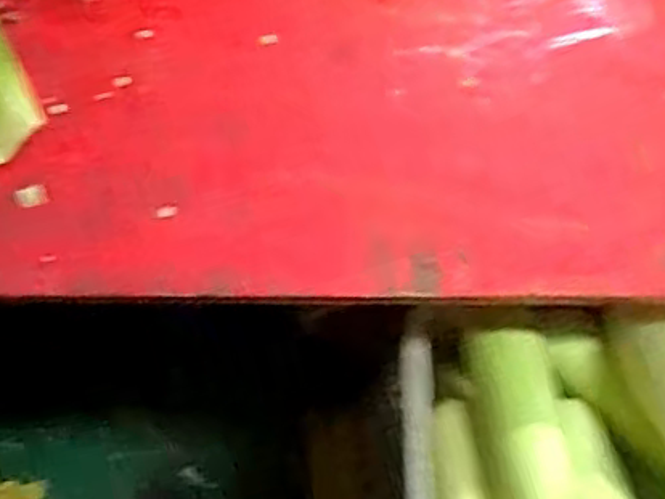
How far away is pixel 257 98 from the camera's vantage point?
68.7 centimetres

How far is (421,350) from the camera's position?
754 millimetres

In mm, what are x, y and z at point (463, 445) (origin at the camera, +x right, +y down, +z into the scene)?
(106, 159, 737)

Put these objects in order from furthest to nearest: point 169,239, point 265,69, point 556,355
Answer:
1. point 556,355
2. point 265,69
3. point 169,239

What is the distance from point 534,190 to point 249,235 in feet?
0.694

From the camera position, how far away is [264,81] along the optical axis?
2.271 feet

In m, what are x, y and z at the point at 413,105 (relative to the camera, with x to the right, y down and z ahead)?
(0.061, -0.110, 0.702)

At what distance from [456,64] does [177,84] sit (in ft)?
0.718

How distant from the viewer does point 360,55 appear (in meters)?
0.711

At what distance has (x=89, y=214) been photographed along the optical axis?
63.1cm

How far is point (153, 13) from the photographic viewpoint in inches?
27.67

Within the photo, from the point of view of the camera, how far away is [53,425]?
1.315 m

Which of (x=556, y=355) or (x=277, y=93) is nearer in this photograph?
(x=277, y=93)

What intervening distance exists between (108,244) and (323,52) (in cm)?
22.8

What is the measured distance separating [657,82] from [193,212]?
14.86 inches

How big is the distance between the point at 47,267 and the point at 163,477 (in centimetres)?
79.3

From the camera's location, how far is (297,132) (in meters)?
0.676

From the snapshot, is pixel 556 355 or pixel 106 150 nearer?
pixel 106 150

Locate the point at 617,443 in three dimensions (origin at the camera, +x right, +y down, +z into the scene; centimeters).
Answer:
(23.2, 16.0, 75.4)

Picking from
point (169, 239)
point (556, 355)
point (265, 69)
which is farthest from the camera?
point (556, 355)

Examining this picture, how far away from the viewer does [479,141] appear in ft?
2.282

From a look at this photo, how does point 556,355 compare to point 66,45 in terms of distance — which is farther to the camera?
point 556,355

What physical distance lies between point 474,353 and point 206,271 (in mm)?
244
